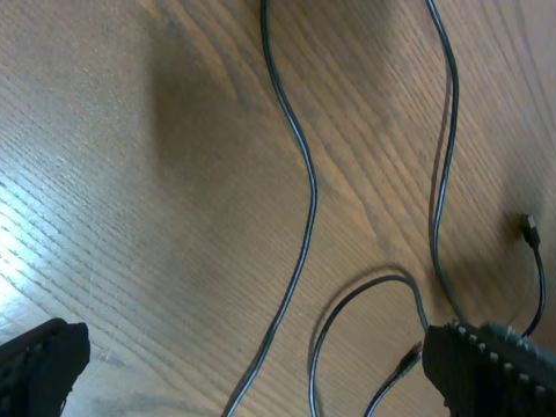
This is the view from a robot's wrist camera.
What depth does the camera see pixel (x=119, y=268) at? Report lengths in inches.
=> Maybe 9.2 inches.
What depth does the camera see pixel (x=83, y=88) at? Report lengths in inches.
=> Maybe 8.1 inches.
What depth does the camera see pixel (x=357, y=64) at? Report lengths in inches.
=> Maybe 10.7 inches.
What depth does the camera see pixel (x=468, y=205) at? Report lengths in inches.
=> Maybe 13.6 inches.
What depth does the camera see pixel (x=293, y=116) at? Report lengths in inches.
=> Maybe 10.2 inches.
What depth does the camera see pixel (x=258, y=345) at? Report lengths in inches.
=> Maybe 11.3 inches.
